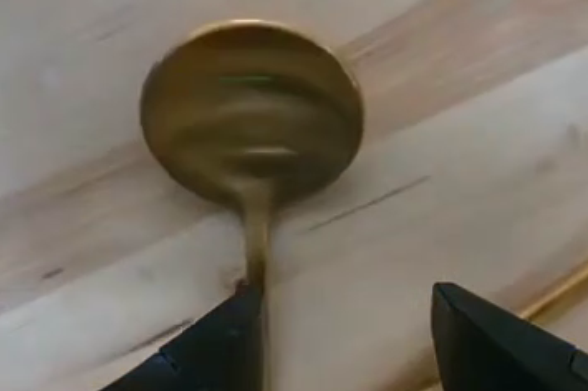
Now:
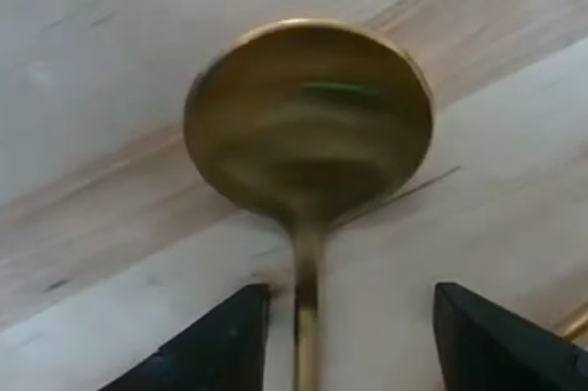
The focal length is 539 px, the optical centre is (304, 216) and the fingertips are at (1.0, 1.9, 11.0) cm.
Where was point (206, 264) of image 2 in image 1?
[186, 259]
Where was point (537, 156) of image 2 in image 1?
[493, 170]
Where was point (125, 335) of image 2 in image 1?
[114, 323]
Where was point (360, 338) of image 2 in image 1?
[317, 329]
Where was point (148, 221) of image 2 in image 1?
[135, 217]
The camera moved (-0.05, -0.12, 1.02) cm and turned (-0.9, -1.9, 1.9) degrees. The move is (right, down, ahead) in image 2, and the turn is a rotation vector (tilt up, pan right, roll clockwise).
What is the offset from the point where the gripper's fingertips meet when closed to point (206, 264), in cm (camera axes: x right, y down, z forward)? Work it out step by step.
Same point in image 1: (186, 259)
Lens distortion: small, but there's too little parallax to triangulate reliably
Estimated depth ~ 10.1 cm
Right of the camera = (x - centre x) * depth / focal length = (206 - 304) * 10.1 / 539 = -1.8 cm
Down from the camera = (y - centre y) * depth / focal length = (264 - 216) * 10.1 / 539 = 0.9 cm
Offset = (right, down, depth) - fingertips = (-1.8, 0.9, 10.1) - (1.0, 1.9, 11.0) = (-2.8, -1.0, -0.9) cm
Between the fingers? maybe
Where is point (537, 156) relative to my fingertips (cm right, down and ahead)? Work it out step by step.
Same point in image 1: (493, 170)
Lens distortion: small
Without the rotation = (493, 170) rotated by (0.9, 1.9, -1.9) degrees = (512, 154)
Shift in x = 512 - 537 = -25 px
Pixels from centre = 512 - 304 = 208 px
Depth = (focal length * move right - pixels from centre * move ahead) / shift = (539 * (-0.05) - 208 * 1.02) / (-25) = (-26.95 - 212.16) / (-25) = -239.11 / (-25) = 9.6 cm
Right of the camera = (x - centre x) * depth / focal length = (537 - 304) * 9.6 / 539 = 4.1 cm
Down from the camera = (y - centre y) * depth / focal length = (156 - 216) * 9.6 / 539 = -1.1 cm
Offset = (right, down, depth) - fingertips = (4.1, -1.1, 9.6) - (1.0, 1.9, 11.0) = (3.1, -3.0, -1.4) cm
Between the fingers? no
